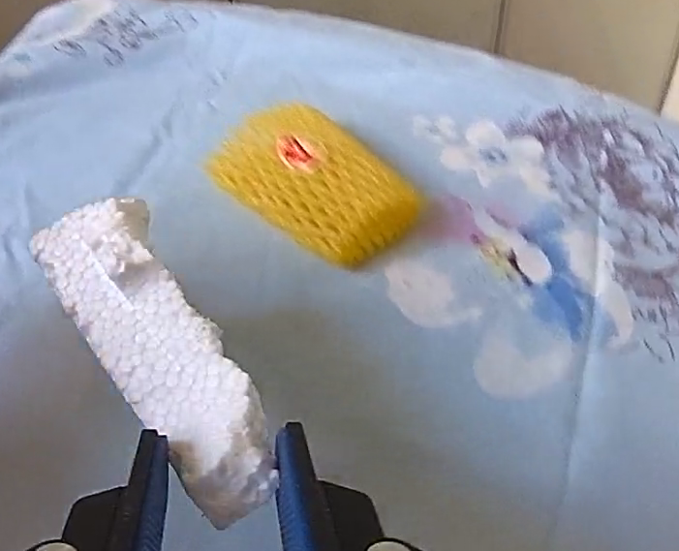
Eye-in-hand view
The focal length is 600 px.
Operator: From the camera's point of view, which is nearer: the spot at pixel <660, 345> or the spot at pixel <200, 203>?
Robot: The spot at pixel <660, 345>.
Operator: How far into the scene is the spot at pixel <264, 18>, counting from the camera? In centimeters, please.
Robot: About 33 centimeters.
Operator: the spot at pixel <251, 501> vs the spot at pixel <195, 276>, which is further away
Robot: The spot at pixel <195, 276>.
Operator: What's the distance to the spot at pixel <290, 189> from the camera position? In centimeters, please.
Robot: About 23 centimeters.
